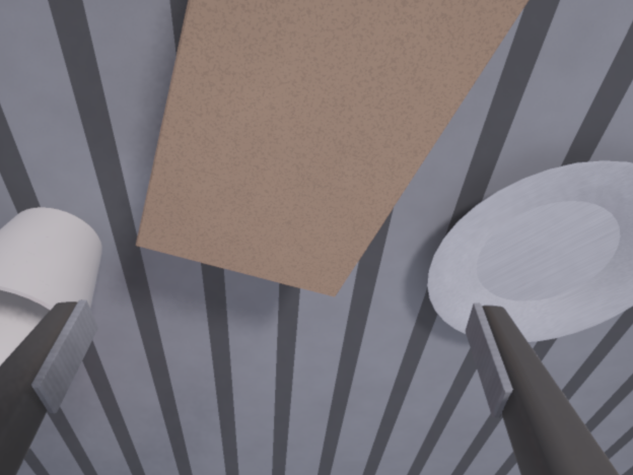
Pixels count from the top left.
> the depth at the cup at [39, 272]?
9.9 in
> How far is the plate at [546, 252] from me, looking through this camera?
13.0 in
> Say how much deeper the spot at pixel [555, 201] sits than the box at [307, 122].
4.1 in
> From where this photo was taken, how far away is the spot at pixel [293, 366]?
16.6 in
